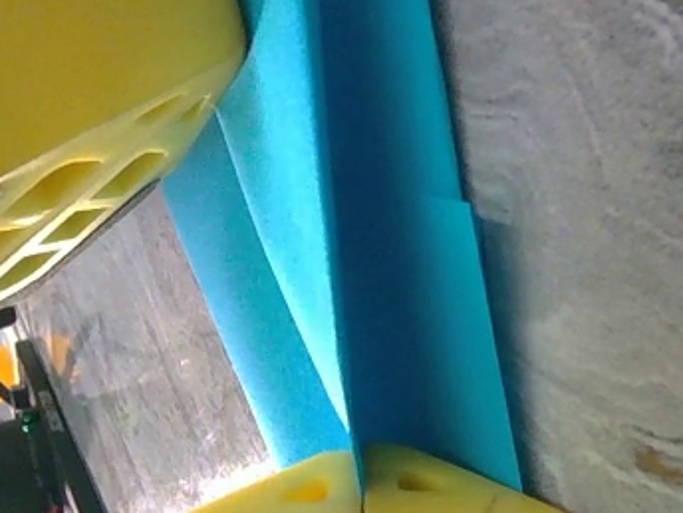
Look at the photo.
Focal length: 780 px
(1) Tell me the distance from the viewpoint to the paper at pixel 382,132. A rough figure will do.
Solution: 3 inches
